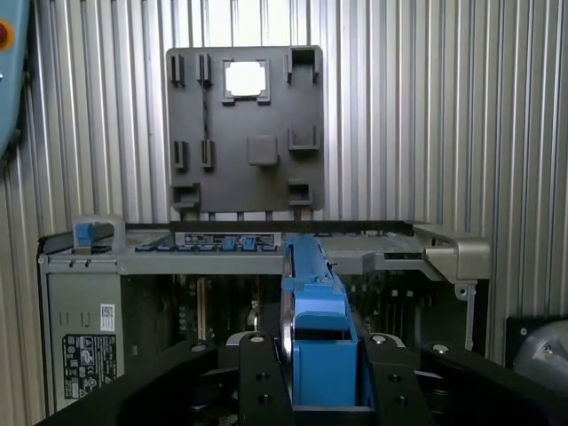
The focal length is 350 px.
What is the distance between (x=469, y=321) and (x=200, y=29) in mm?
471

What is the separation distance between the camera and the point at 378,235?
1.454 feet

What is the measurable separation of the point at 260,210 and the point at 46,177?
298mm

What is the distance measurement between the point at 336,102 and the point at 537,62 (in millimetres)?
280

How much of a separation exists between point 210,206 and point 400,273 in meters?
0.271

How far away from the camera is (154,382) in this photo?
0.091 metres

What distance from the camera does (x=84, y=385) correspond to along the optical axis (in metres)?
0.328

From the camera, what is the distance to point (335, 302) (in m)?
0.127

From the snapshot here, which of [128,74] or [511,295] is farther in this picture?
[511,295]

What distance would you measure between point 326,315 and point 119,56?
48.7 cm

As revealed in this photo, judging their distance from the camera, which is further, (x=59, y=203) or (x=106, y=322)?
(x=59, y=203)

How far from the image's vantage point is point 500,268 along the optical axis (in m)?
0.497

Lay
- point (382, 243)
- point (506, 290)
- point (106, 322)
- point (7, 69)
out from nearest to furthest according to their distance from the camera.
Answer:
point (106, 322) < point (382, 243) < point (7, 69) < point (506, 290)

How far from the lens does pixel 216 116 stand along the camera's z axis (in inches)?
18.39

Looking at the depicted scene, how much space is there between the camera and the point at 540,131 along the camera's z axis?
1.576ft

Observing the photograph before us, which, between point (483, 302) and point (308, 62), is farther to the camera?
point (308, 62)

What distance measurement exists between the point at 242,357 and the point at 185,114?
0.421m

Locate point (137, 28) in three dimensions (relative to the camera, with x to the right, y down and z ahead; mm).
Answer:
(-197, -252, 463)

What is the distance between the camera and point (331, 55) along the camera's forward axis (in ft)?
1.538

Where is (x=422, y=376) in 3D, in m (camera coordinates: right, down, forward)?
(0.042, 0.049, 0.107)

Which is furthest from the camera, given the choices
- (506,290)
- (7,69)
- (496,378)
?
(506,290)

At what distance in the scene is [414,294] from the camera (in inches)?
18.32

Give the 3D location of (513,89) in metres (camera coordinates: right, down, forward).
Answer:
(0.314, -0.176, 0.476)
